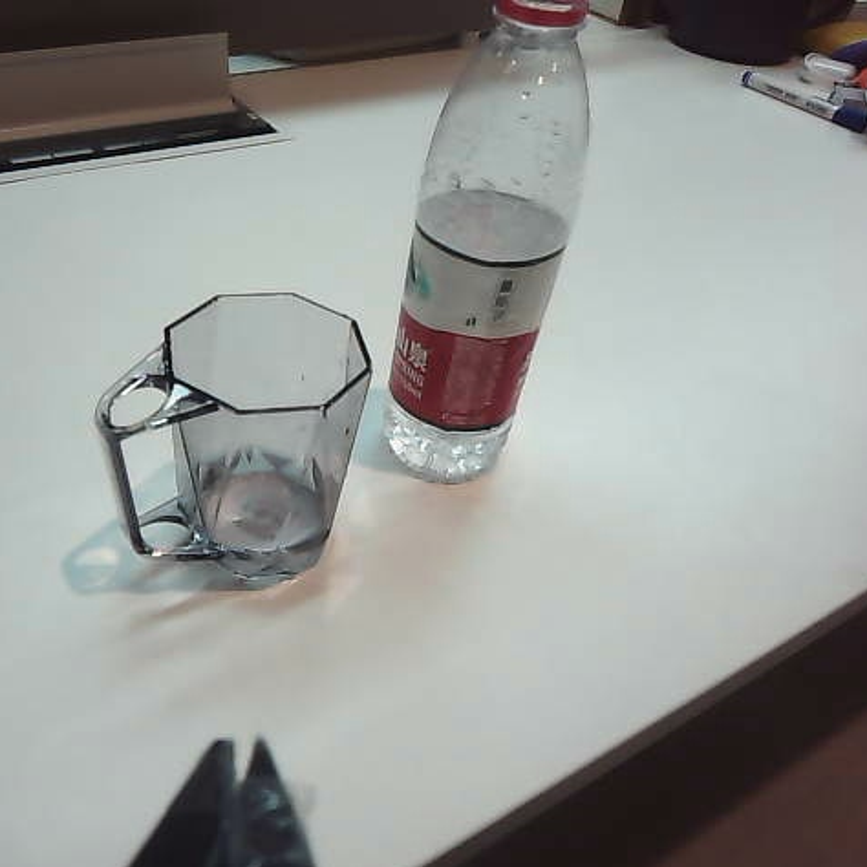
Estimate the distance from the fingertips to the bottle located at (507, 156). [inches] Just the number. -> 10.7
